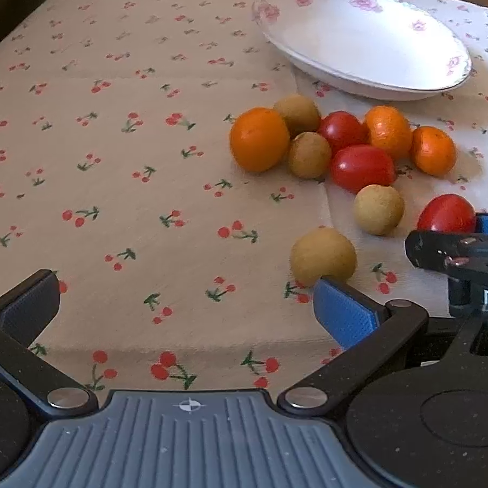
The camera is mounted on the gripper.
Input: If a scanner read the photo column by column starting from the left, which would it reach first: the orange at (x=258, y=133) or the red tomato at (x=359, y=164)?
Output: The orange.
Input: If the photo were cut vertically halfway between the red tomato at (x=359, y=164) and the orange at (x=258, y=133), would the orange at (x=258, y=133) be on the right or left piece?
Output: Left.
